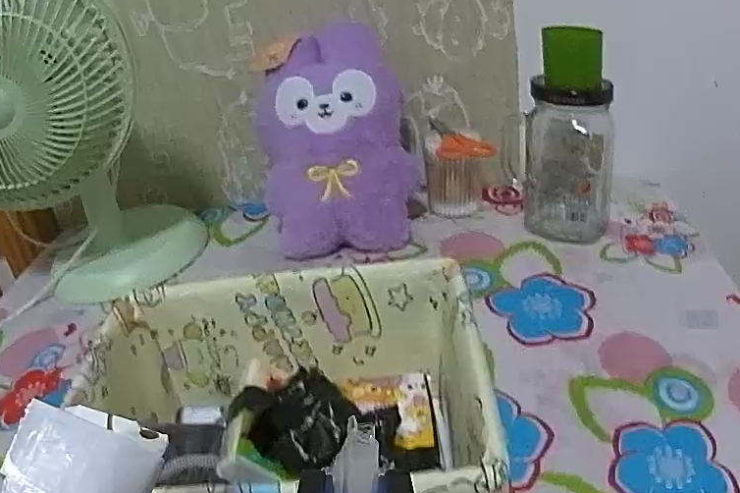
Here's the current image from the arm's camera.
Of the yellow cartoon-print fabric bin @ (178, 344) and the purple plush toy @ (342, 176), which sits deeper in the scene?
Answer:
The purple plush toy
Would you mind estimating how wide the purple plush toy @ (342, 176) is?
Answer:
12.3 cm
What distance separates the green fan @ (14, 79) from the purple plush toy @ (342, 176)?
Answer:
28.1 cm
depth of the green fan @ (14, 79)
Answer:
36.7 cm
